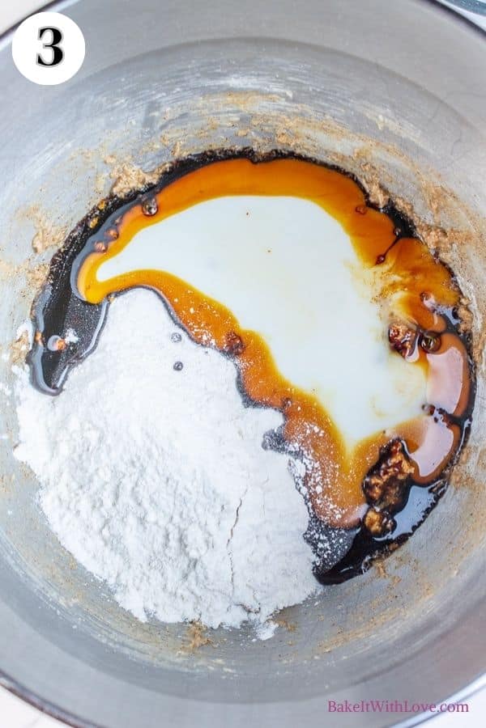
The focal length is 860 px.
The distance from the camera to the white liquid @ (290, 300) comes out to 33.0 cm.
The distance from the camera to the point at (448, 137) comes out to 30.4 cm.
The distance from the camera to the dark molasses pool @ (312, 428) comes out to 32.5 cm.
The distance from the camera to the amber liquid @ (251, 353) comes out to 32.7 cm.
The distance from the camera to the flour mound @ (166, 476) comes out to 30.5 cm.
The distance from the camera to the point at (439, 618) comes out to 30.5 cm.
